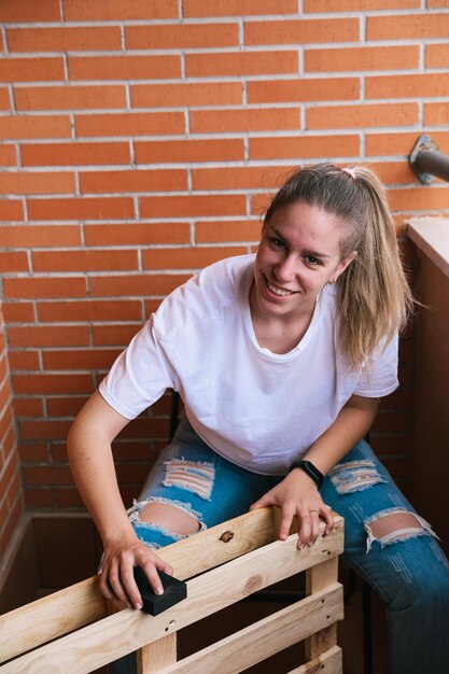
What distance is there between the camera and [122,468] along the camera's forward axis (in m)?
2.72

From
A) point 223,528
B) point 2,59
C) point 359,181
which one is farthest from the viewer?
point 2,59

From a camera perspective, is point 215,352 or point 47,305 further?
point 47,305

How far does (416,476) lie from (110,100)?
5.17 feet

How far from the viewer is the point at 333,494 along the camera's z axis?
193 cm

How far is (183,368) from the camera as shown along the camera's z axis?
1.84 m

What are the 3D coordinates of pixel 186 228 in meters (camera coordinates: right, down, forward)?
(-0.12, -0.34, 2.45)

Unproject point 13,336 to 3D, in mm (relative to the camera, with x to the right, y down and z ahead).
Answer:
(-690, -2, 2561)

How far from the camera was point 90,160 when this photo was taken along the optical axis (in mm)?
2375

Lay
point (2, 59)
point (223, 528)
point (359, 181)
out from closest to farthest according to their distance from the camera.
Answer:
1. point (223, 528)
2. point (359, 181)
3. point (2, 59)

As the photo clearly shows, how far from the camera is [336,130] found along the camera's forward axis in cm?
236

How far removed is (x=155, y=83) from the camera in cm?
231

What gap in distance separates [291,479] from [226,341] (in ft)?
1.18

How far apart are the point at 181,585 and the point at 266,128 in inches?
58.3

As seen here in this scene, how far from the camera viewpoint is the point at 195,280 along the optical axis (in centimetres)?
194

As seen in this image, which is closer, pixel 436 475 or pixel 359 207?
pixel 359 207

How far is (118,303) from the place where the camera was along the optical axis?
2.53 metres

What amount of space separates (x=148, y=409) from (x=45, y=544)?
2.14 ft

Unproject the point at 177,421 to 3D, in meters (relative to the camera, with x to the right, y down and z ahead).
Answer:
(-0.15, 0.26, 2.41)

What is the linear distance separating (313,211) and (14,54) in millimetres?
1150

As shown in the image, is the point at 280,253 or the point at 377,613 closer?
the point at 280,253

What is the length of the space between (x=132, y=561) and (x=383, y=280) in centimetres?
89

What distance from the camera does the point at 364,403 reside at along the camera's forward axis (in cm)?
201
